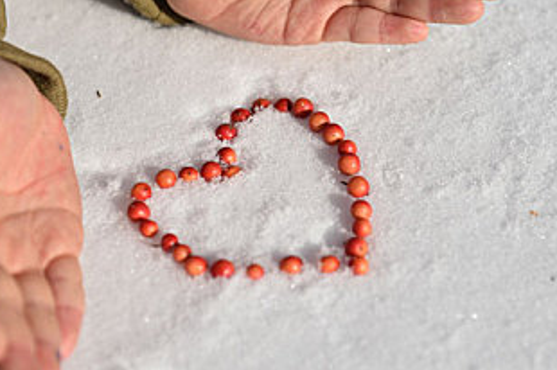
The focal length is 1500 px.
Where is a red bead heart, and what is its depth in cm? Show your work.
Location: (232, 169)
Endpoints: (128, 209), (369, 184)
Span in the image = √((369 - 128)² + (209 - 184)²) = 242 px
Physical span ≈ 11.4 cm
Distance from the camera = focal length · physical span / span in the image = 1500 · 11.4 / 242 = 70.7 cm
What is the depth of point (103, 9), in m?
0.79
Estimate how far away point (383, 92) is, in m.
0.76
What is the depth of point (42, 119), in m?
0.67
